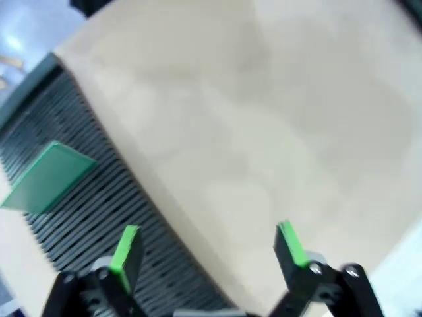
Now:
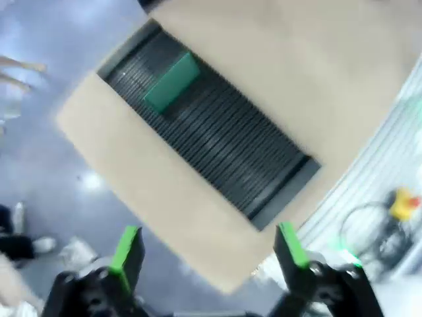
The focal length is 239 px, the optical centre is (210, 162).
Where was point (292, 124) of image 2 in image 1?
[236, 268]
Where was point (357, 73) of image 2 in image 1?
[370, 182]
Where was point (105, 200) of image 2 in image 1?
hidden
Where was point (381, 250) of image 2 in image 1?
out of view
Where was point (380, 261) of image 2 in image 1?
out of view
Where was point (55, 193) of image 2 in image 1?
hidden
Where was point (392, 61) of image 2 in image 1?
out of view
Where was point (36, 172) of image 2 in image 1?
out of view
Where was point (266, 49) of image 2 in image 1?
[221, 127]
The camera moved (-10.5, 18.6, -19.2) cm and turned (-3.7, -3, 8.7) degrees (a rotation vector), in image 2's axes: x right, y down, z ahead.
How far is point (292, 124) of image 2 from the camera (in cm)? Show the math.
In image 1: (236, 268)
Lens distortion: too large to triangulate
Estimated depth ~ 47.7 cm
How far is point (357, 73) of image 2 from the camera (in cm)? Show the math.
In image 1: (370, 182)
Lens distortion: too large to triangulate
Estimated depth ~ 47.0 cm
